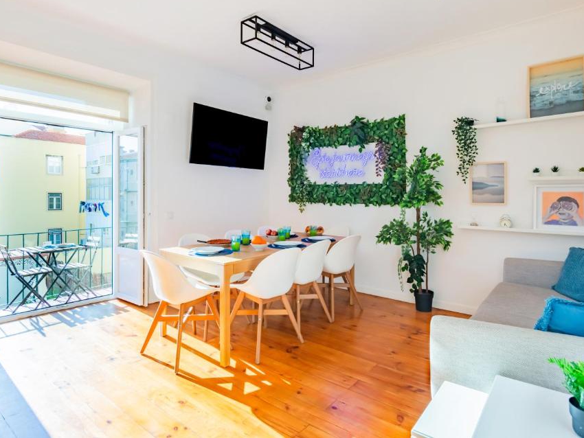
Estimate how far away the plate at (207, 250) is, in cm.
310.2
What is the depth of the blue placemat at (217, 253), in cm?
305.5
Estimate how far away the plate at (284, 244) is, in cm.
353.5
